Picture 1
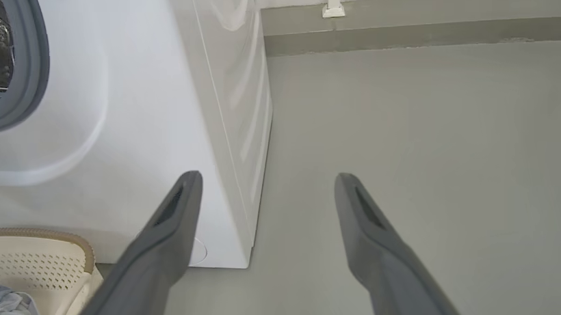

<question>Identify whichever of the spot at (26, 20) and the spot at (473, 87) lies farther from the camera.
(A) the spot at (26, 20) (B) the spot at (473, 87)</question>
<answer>(B)</answer>
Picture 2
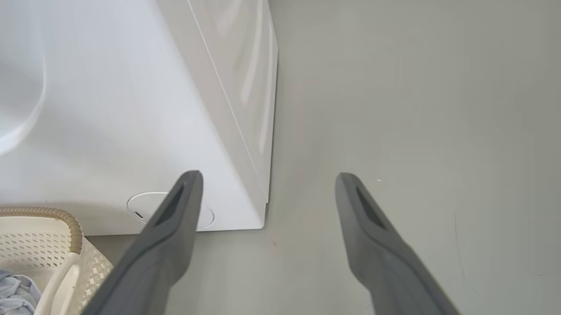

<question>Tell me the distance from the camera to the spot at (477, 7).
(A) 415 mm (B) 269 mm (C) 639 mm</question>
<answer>(C)</answer>
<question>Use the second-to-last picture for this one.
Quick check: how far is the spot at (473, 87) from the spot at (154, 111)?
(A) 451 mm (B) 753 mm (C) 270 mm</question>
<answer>(B)</answer>
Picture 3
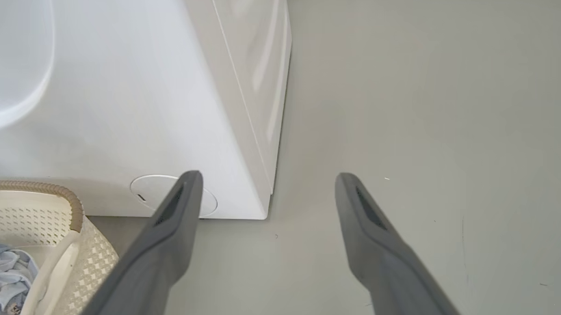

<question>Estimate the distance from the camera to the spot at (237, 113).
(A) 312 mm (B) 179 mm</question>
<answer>(A)</answer>
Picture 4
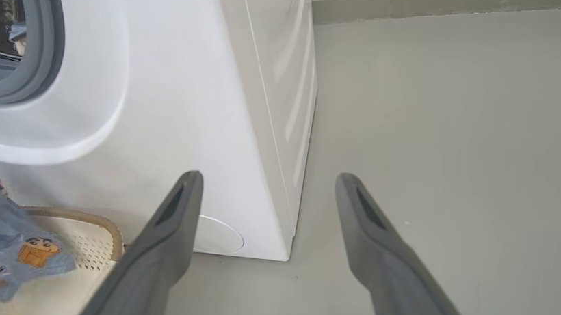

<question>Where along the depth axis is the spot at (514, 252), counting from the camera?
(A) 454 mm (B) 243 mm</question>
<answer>(A)</answer>
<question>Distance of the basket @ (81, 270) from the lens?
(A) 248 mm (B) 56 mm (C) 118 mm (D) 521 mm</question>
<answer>(D)</answer>
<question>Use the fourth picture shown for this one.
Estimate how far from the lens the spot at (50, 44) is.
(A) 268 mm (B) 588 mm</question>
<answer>(A)</answer>
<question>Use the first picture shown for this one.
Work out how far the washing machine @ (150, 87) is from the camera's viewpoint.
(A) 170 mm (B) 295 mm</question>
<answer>(B)</answer>
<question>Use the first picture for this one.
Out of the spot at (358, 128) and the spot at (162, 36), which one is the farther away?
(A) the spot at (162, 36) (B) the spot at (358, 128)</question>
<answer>(B)</answer>
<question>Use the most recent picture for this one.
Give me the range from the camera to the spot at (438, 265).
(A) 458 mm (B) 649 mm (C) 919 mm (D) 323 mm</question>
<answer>(A)</answer>
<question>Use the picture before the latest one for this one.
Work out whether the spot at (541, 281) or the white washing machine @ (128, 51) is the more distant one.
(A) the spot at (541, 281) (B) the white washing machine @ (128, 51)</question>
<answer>(A)</answer>
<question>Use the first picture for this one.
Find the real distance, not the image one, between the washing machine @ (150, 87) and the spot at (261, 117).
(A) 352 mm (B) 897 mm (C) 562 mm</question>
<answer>(A)</answer>
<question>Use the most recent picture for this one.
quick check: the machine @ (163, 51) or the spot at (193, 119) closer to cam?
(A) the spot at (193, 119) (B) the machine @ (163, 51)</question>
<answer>(B)</answer>
